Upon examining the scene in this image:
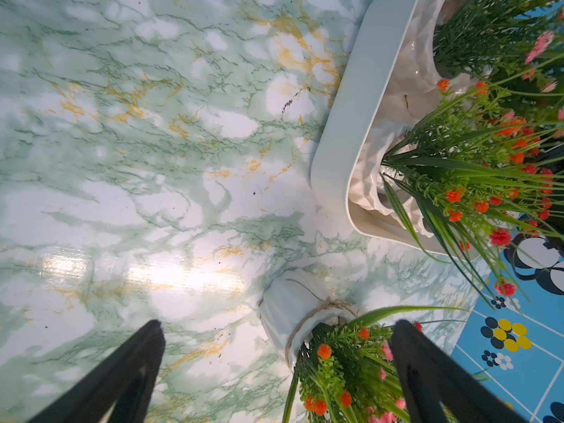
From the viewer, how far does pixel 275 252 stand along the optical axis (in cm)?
29.8

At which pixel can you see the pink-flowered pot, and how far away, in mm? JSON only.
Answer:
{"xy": [294, 310], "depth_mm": 263}

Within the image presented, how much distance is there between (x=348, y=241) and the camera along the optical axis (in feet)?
1.183

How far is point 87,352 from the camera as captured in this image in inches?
8.71

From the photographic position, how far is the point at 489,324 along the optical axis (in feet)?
2.378

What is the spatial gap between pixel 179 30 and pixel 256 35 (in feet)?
0.221

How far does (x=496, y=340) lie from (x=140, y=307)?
916 mm

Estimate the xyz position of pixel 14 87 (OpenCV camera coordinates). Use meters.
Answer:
(-0.177, -0.076, 0.145)

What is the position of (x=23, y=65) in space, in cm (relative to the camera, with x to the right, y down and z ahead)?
(-17.0, -9.0, 14.4)

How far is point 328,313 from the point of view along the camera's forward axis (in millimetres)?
256

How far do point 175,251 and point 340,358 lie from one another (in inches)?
7.08

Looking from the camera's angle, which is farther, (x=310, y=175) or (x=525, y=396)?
(x=525, y=396)

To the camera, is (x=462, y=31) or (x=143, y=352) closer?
(x=143, y=352)

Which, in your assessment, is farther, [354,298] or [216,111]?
[354,298]

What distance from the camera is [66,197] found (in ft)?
0.582

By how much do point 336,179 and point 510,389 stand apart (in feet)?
2.792

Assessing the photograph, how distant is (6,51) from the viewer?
0.139 m

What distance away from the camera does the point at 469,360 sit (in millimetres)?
741
